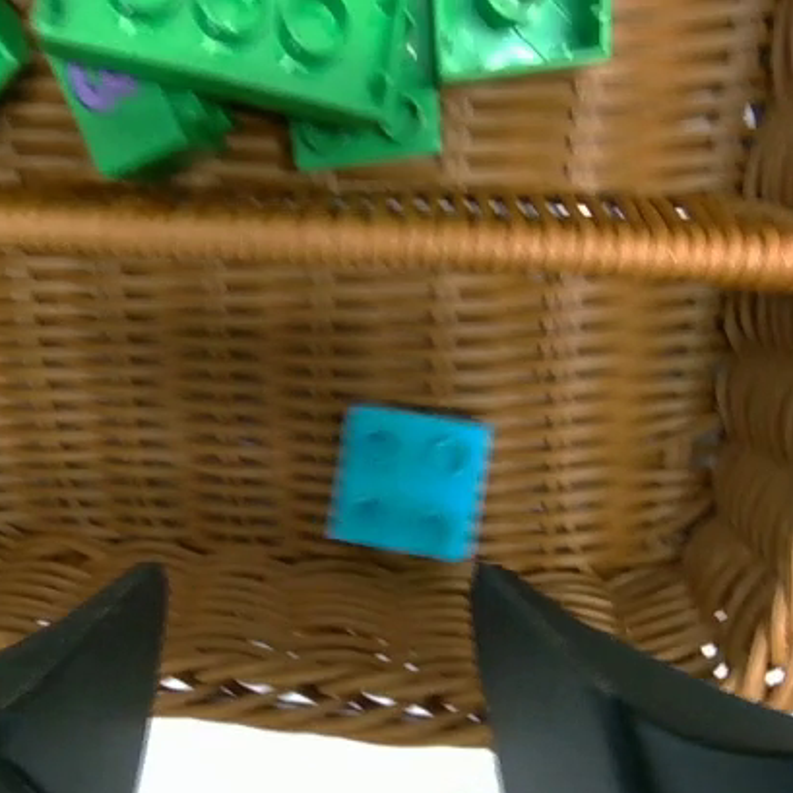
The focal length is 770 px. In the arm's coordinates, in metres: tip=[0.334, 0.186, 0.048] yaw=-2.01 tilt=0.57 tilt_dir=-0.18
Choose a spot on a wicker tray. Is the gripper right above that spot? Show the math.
Wicker tray: at (658, 266)
Spot straight below the gripper: (341, 517)
Error right in the image ≈ 0.057 m
Error up in the image ≈ 0.059 m
Image right, in the arm's axes = (cos(yaw), sin(yaw)) = (cos(-2.01), sin(-2.01)) = (-0.425, -0.905)
Image up, in the arm's axes = (-sin(yaw), cos(yaw)) = (0.905, -0.425)
Move = error right × image right + error up × image up = 0.057 × (-0.425, -0.905) + 0.059 × (0.905, -0.425) = (0.029, -0.077) m
New position = tip + move = (0.334, 0.186) + (0.029, -0.077) = (0.363, 0.109) m
Distance to move = √(0.029² + (-0.077)²) = 0.082 m
Lined up (within 0.02 m)? 0.082 ≥ 0.02, so no
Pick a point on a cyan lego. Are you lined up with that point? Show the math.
Cyan lego: at (413, 470)
Spot straight below the gripper: (341, 517)
Error right in the image ≈ 0.017 m
Error up in the image ≈ 0.013 m
Image right, in the arm's axes = (cos(yaw), sin(yaw)) = (cos(-2.01), sin(-2.01)) = (-0.425, -0.905)
Image up, in the arm's axes = (-sin(yaw), cos(yaw)) = (0.905, -0.425)
Move = error right × image right + error up × image up = 0.017 × (-0.425, -0.905) + 0.013 × (0.905, -0.425) = (0.005, -0.021) m
New position = tip + move = (0.334, 0.186) + (0.005, -0.021) = (0.339, 0.165) m
Distance to move = √(0.005² + (-0.021)²) = 0.022 m
Lined up (within 0.02 m)? 0.022 ≥ 0.02, so no
